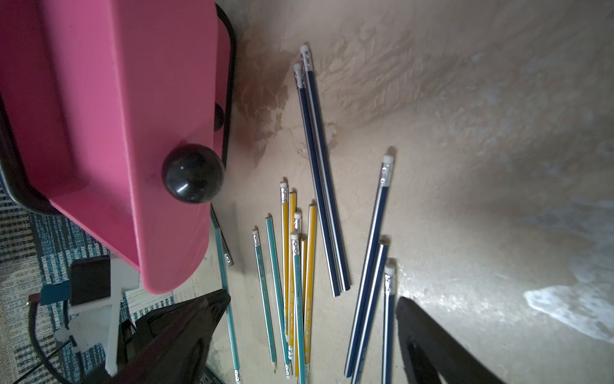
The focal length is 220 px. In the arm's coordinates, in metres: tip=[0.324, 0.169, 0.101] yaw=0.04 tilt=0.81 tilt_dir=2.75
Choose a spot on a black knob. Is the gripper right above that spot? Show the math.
Black knob: pixel (192, 168)
Going straight down, the gripper lands at: (384, 252)
Error right in the image ~ -0.058 m
Error up in the image ~ 0.057 m
Image right, in the arm's axes = (cos(yaw), sin(yaw)) = (cos(0.04), sin(0.04)) = (0.999, 0.040)
Image up, in the arm's axes = (-sin(yaw), cos(yaw)) = (-0.040, 0.999)
Move = error right * image right + error up * image up = -0.058 * (0.999, 0.040) + 0.057 * (-0.040, 0.999) = (-0.060, 0.055) m
New position = tip + move = (0.324, 0.169) + (-0.060, 0.055) = (0.264, 0.224) m
Distance to move = sqrt((-0.060)**2 + 0.055**2) = 0.081 m
Lined up (within 0.02 m)? 0.081 >= 0.02, so no
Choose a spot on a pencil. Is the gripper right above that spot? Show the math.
Pencil: pixel (312, 207)
Going straight down, the gripper lands at: (384, 252)
Error right in the image ~ -0.068 m
Error up in the image ~ 0.021 m
Image right, in the arm's axes = (cos(yaw), sin(yaw)) = (cos(0.04), sin(0.04)) = (0.999, 0.040)
Image up, in the arm's axes = (-sin(yaw), cos(yaw)) = (-0.040, 0.999)
Move = error right * image right + error up * image up = -0.068 * (0.999, 0.040) + 0.021 * (-0.040, 0.999) = (-0.069, 0.018) m
New position = tip + move = (0.324, 0.169) + (-0.069, 0.018) = (0.255, 0.187) m
Distance to move = sqrt((-0.069)**2 + 0.018**2) = 0.071 m
Lined up (within 0.02 m)? 0.071 >= 0.02, so no
